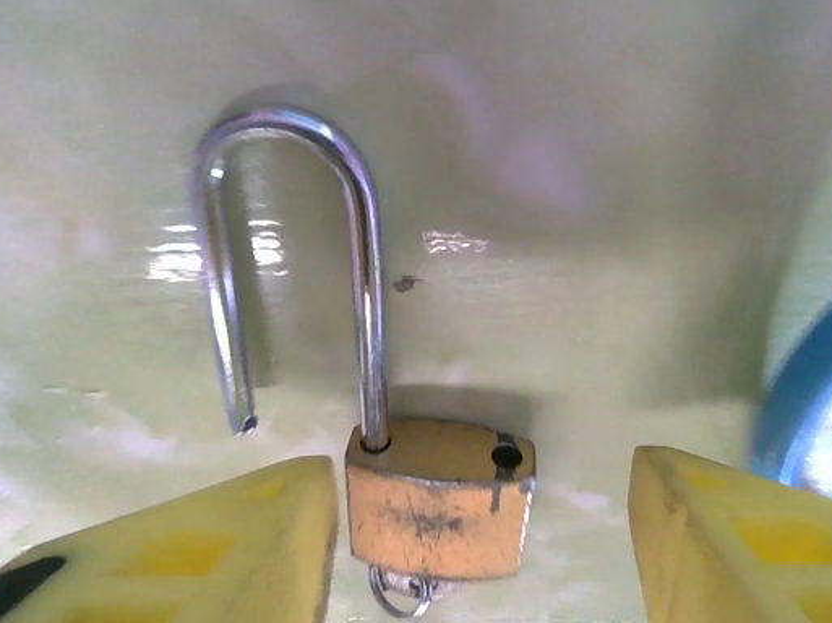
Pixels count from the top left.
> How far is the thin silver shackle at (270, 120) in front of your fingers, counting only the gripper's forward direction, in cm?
The thin silver shackle at (270, 120): 0.8 centimetres.
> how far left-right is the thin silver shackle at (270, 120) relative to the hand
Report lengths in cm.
Probably 2.7 centimetres left.
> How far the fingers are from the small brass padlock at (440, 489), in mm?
9 millimetres.
